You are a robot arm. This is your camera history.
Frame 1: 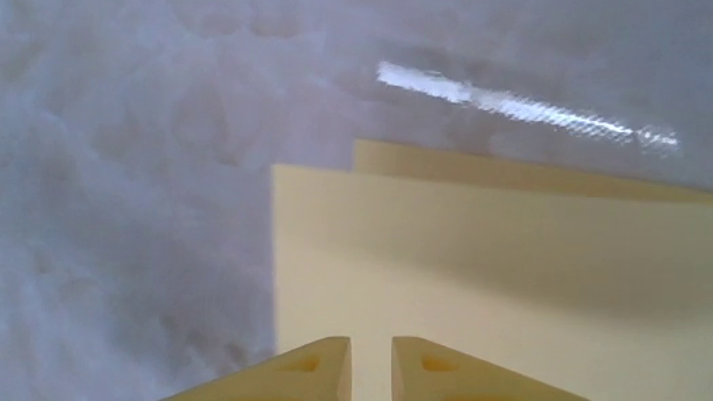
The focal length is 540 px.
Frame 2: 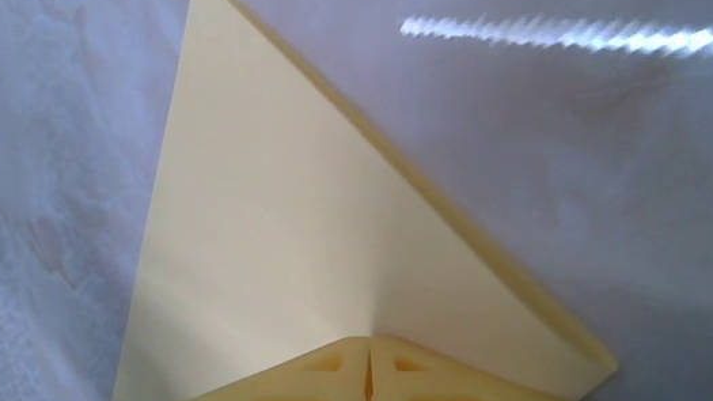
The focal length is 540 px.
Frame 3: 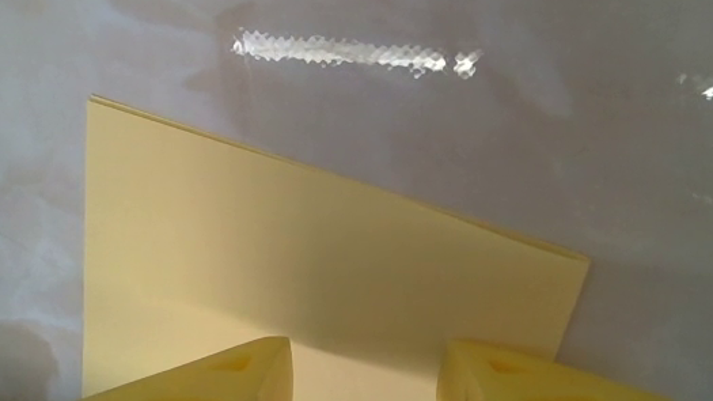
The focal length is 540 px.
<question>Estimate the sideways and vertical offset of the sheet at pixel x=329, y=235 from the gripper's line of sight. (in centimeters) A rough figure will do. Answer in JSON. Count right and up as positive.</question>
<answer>{"right_cm": -1, "up_cm": 2}</answer>
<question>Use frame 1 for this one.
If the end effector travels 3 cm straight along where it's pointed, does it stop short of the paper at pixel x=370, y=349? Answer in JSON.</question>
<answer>{"answer": true}</answer>
